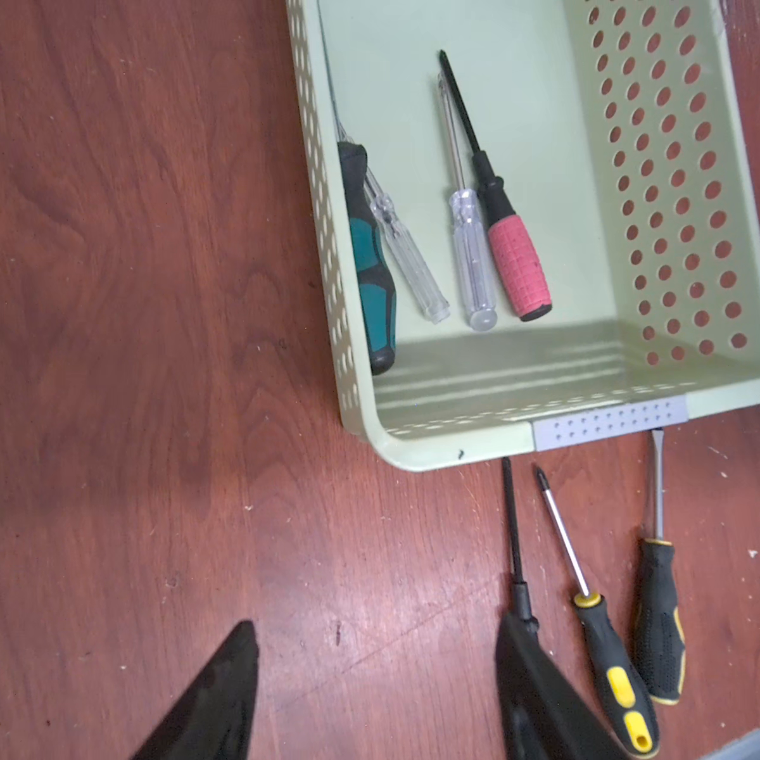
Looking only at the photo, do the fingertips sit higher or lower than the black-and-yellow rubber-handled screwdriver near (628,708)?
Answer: higher
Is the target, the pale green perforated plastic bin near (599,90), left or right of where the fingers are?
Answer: right
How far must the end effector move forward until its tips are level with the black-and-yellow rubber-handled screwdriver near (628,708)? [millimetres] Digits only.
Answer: 71
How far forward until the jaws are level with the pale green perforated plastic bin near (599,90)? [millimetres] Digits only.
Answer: 261
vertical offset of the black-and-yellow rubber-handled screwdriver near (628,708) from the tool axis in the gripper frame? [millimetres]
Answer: down 166
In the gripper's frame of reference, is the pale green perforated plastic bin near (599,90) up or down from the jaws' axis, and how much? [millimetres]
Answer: up 122
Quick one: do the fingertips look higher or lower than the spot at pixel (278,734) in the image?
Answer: higher
